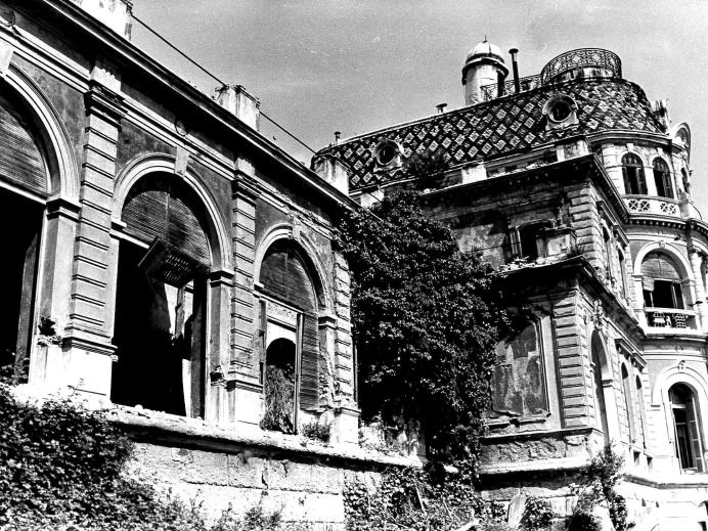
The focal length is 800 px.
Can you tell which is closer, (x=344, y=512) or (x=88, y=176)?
(x=88, y=176)

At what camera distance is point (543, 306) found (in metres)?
20.9

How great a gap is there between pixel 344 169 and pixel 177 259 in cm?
609

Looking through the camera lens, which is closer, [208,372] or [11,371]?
[11,371]

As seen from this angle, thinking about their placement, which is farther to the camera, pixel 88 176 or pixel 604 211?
pixel 604 211

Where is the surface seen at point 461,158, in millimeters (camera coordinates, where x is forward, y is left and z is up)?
(28393, -3843, 3824)

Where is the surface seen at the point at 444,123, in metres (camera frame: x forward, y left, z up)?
(29.88, -3.39, 5.33)

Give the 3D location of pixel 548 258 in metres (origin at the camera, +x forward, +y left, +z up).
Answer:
(21.23, -5.19, 0.19)

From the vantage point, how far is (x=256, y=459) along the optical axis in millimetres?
12278

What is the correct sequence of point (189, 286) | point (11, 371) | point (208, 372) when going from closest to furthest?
1. point (11, 371)
2. point (208, 372)
3. point (189, 286)

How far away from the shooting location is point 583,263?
2049 centimetres

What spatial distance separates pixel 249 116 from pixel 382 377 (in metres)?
6.36

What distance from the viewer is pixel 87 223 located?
1097cm

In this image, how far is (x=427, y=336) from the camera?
59.9ft

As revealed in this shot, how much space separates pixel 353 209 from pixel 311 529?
7212 millimetres

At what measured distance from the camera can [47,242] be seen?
34.6 ft

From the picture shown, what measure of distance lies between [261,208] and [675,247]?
2111 cm

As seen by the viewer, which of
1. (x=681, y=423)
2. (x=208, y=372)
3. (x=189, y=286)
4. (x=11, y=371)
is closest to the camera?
(x=11, y=371)

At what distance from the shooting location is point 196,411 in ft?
41.5

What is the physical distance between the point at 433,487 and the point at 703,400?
16654mm

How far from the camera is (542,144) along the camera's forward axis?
27.0 meters

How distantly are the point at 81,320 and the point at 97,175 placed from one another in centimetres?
214

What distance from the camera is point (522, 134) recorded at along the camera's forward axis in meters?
28.0
